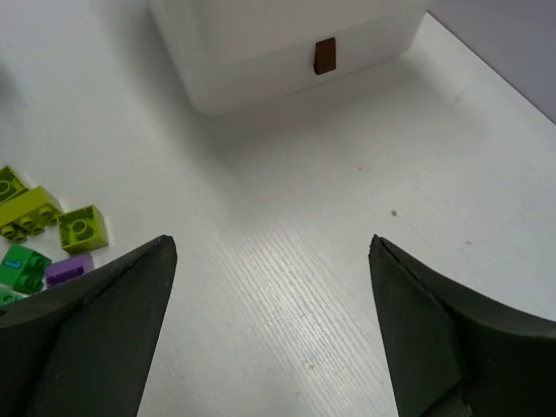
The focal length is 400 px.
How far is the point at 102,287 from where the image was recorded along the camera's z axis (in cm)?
9.5

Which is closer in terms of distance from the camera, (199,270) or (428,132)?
(199,270)

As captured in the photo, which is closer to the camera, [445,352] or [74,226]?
[445,352]

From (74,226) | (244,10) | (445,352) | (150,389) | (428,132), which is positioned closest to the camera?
(445,352)

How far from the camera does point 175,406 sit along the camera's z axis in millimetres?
306

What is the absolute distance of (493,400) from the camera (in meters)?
0.06

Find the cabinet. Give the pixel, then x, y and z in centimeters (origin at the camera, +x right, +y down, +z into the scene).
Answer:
[268,14], at (-0.5, -11.1, 22.4)

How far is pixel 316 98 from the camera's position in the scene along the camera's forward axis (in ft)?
1.39

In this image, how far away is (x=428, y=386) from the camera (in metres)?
0.09

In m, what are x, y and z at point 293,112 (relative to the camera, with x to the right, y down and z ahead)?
(0.016, -0.101, 0.416)

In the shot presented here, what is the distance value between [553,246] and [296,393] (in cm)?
27.4

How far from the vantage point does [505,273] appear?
35.2 cm

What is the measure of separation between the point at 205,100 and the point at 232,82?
3.4 cm

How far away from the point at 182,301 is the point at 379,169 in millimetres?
222

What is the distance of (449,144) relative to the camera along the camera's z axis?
1.328ft

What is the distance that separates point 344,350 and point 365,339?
0.064 ft

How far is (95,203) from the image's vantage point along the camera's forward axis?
14.57 inches

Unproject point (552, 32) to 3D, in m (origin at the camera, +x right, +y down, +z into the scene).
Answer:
(0.268, -0.172, 0.373)
